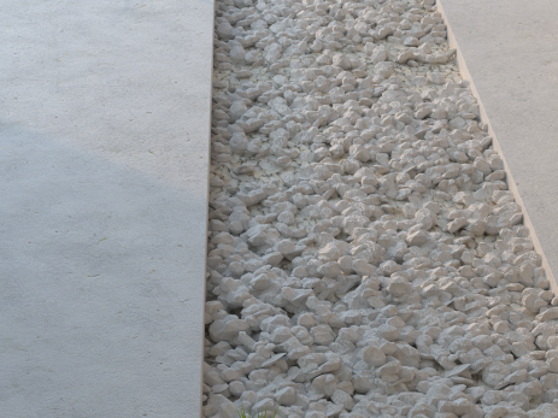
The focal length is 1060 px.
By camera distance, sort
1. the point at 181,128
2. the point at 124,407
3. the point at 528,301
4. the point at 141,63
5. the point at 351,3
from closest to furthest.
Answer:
1. the point at 124,407
2. the point at 528,301
3. the point at 181,128
4. the point at 141,63
5. the point at 351,3

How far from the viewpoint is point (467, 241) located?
9.25 ft

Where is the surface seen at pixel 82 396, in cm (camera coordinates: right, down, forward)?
(-39, 37, 208)

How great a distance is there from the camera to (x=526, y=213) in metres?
2.86

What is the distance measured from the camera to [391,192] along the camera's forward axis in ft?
9.87

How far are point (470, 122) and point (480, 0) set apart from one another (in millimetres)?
946

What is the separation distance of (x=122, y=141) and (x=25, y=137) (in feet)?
0.91

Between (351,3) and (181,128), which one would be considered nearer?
(181,128)

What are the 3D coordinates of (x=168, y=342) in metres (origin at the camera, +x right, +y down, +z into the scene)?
(-0.23, 0.28, 2.24)

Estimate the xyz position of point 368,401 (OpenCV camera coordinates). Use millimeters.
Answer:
(188, 400, 2204)

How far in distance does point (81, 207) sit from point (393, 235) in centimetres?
80

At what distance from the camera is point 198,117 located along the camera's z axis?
317 centimetres

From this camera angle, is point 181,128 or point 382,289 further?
point 181,128

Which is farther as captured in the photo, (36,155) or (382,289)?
(36,155)

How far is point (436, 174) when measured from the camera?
10.1ft

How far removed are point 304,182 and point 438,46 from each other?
1148 mm

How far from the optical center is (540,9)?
4.11 meters

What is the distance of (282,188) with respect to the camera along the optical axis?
3052 mm

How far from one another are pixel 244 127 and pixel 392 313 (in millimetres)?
1043

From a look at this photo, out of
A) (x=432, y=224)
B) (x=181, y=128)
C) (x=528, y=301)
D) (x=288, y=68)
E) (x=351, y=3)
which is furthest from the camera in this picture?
(x=351, y=3)

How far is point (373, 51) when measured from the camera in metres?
3.85

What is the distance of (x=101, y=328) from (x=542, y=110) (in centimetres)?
170

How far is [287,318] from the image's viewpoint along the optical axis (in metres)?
2.44
